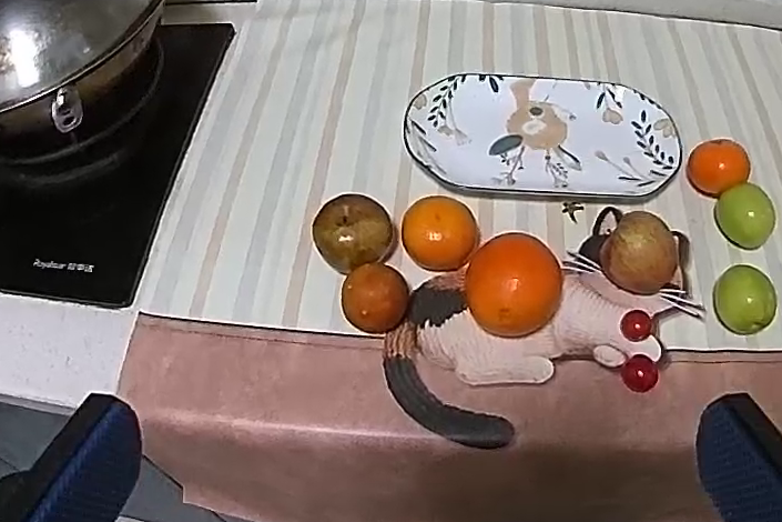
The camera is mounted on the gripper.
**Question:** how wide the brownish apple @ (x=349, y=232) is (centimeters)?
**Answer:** Roughly 6.6 centimeters

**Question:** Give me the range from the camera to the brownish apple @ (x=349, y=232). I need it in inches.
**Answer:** Roughly 21.8 inches

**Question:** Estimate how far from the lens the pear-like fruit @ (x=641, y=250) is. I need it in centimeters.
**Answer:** Roughly 54.0 centimeters

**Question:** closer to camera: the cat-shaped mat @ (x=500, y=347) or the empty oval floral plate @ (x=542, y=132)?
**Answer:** The cat-shaped mat

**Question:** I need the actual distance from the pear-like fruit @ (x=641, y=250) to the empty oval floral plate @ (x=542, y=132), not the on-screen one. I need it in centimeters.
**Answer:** Roughly 19.2 centimeters

